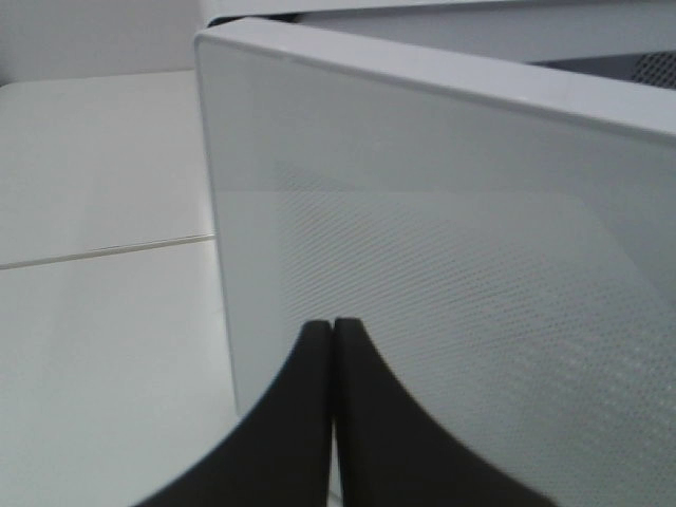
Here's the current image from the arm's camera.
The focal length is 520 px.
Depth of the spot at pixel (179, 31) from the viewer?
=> Approximately 837 millimeters.
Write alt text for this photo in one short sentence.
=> A dark gripper points towards a large, pale panel with a finely patterned surface, beside a plain white background.
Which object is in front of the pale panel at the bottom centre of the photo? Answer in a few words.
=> A dark, pointed gripper
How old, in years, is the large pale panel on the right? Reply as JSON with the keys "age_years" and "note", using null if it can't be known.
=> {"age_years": null, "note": "The photo doesn't show how old the panel is, so I can't tell."}
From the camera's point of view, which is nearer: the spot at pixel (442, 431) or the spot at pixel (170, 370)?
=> The spot at pixel (442, 431).
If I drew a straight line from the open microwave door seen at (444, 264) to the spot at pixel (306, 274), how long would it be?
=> Approximately 72 millimeters.
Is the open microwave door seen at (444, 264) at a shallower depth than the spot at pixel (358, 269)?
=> Yes.
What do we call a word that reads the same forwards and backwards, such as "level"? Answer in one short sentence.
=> A word that reads the same in both directions is called a palindrome.
